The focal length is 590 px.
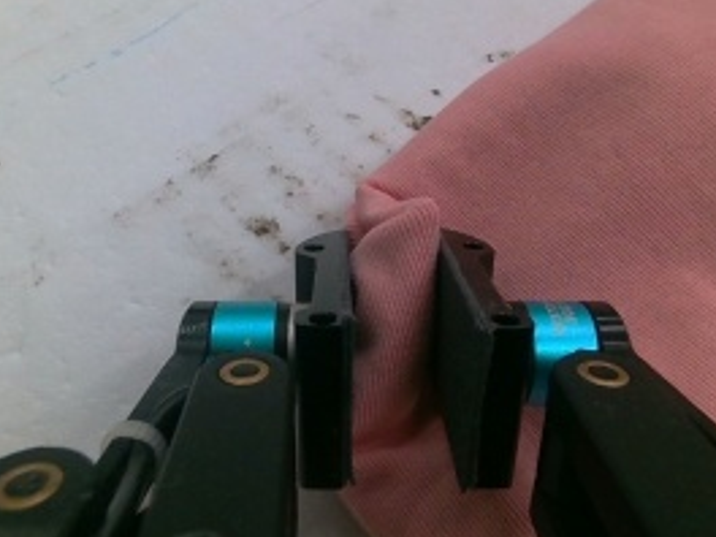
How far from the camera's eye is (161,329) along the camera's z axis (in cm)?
10.8

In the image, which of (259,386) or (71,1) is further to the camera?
(71,1)

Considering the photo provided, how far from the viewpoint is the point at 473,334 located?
78 millimetres

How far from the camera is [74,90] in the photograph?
0.426 feet

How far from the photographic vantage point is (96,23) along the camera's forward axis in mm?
139

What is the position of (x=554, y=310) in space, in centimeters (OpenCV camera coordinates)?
(2.7, 0.6, 8.3)

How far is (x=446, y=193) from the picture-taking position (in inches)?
4.23

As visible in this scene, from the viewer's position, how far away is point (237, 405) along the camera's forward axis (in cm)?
6.4

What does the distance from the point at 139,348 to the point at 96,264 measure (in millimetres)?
20

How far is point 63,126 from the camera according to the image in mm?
125

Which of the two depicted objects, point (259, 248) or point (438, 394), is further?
point (259, 248)

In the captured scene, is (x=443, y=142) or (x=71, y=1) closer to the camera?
(x=443, y=142)

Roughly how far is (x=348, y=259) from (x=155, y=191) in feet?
0.171

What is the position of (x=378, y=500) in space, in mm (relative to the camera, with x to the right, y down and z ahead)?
(3, 34, 86)

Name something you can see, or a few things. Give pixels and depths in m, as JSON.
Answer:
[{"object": "cloth", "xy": [714, 196], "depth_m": 0.105}]

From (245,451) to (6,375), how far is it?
0.220 feet

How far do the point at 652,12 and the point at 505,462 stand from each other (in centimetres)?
9.9

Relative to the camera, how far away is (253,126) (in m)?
0.132
